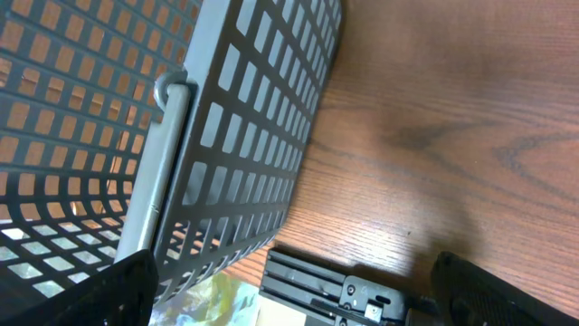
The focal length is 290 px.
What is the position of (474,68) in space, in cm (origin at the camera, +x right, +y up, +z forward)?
(21.2, 11.1, 33.7)

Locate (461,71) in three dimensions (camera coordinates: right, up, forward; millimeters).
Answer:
(200, 108, 342)

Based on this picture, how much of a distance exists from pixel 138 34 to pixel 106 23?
0.039 m

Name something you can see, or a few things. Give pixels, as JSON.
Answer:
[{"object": "grey mesh basket", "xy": [235, 126]}]

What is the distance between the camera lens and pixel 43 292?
7.23 inches

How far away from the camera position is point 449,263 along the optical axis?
0.280 feet

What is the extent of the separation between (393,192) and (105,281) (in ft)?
1.066

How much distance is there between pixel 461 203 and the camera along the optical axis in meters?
0.324

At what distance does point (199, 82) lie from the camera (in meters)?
0.137

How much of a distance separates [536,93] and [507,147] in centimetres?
6.4

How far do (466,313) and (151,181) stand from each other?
0.408ft

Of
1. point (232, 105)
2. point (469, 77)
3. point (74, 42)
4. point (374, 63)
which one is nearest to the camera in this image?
point (232, 105)

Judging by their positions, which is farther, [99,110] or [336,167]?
[336,167]

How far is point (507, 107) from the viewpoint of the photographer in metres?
0.321

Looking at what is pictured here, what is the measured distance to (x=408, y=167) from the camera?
1.146 feet

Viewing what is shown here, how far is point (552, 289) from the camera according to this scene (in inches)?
11.24

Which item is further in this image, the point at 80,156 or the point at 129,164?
the point at 129,164

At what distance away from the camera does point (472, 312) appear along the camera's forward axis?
7.7 centimetres
